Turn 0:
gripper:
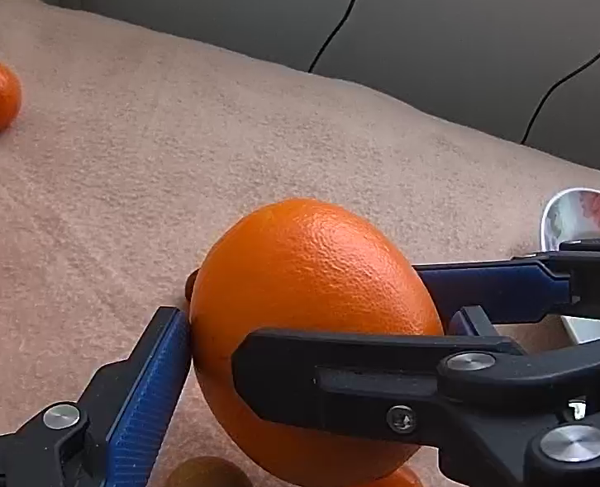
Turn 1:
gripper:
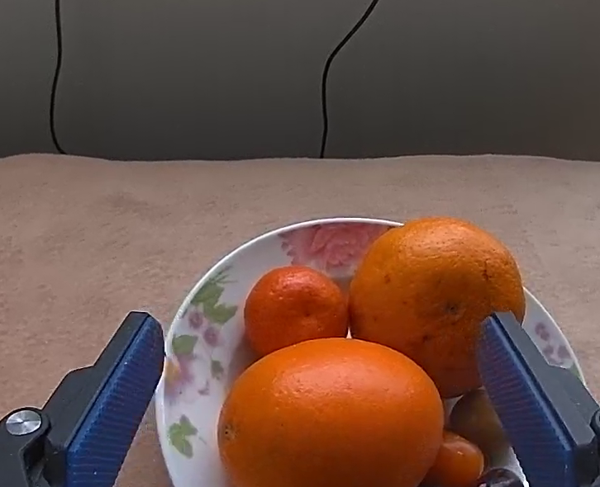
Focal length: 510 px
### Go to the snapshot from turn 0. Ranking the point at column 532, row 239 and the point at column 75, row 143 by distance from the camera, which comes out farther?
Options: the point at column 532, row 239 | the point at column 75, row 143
the point at column 532, row 239

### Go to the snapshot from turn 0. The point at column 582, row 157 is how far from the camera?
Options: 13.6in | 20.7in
20.7in

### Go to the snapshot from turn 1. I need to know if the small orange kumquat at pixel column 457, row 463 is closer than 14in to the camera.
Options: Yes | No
Yes

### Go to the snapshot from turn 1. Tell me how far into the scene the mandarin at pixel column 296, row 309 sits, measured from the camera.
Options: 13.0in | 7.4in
7.4in

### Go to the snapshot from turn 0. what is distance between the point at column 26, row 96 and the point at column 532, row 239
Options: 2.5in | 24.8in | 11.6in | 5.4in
11.6in

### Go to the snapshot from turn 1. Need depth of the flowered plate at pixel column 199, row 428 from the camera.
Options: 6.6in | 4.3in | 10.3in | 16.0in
6.6in

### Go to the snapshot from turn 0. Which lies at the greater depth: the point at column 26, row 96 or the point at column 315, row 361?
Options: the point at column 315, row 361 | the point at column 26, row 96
the point at column 26, row 96

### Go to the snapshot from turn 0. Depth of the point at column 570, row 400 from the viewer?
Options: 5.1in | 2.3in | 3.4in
2.3in

